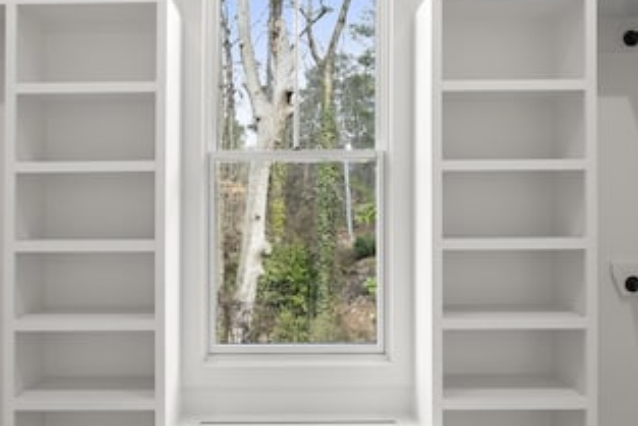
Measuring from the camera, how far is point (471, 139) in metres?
3.17

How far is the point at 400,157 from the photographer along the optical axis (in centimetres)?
313

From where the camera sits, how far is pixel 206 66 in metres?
3.13

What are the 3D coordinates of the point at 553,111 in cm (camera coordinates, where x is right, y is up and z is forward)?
(91, 40, 316)

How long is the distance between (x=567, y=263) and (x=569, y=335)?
0.26m

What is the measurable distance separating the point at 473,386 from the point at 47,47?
82.0 inches

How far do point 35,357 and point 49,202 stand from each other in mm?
599

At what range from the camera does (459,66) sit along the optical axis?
10.4ft

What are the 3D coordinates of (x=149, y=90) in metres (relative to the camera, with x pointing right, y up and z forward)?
(-0.58, 0.42, 2.69)

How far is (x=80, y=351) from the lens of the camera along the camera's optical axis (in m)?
3.10

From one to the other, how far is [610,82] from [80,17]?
2071 mm

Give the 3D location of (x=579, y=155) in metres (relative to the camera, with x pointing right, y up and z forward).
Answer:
(0.91, 0.20, 2.86)

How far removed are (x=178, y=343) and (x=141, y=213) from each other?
20.7 inches

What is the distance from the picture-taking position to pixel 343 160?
3.19 meters

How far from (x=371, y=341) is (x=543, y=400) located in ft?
2.32

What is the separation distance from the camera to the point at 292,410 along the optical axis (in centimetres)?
312

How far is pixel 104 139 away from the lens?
3082mm

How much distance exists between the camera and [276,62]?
10.6 ft
